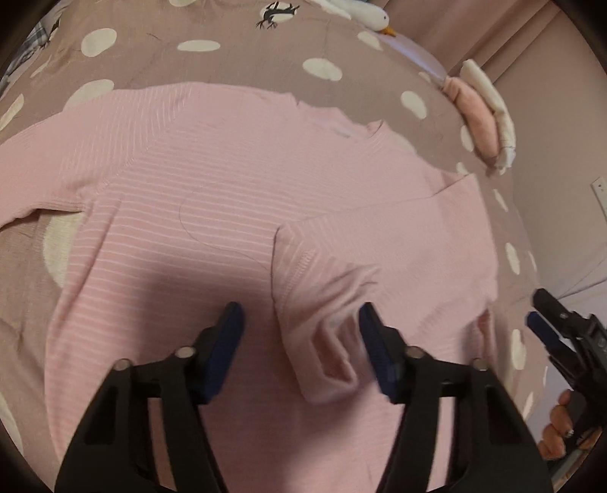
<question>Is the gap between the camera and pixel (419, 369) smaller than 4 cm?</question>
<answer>No</answer>
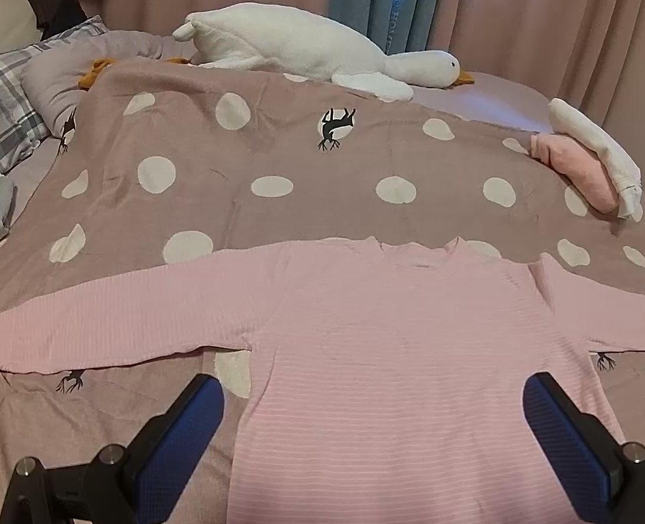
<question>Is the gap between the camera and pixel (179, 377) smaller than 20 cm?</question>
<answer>No</answer>
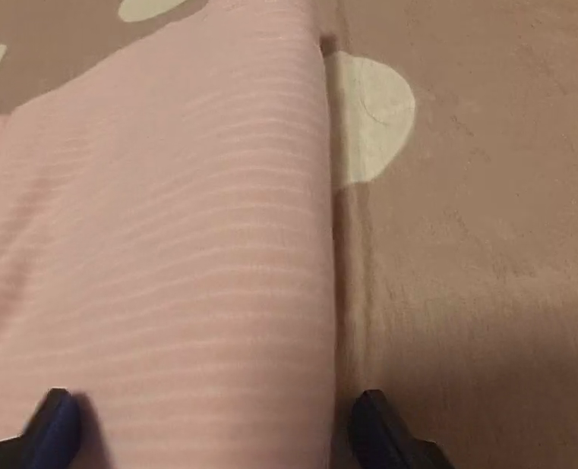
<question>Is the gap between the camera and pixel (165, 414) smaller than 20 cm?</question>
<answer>Yes</answer>
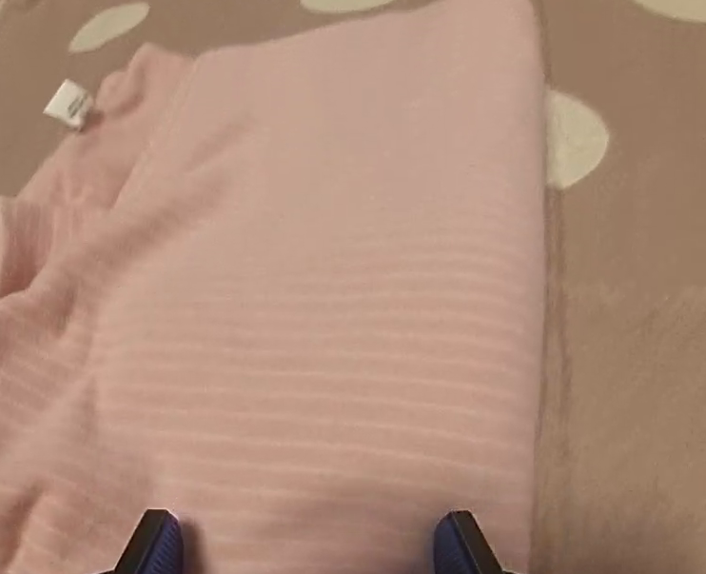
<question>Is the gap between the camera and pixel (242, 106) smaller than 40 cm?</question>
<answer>Yes</answer>
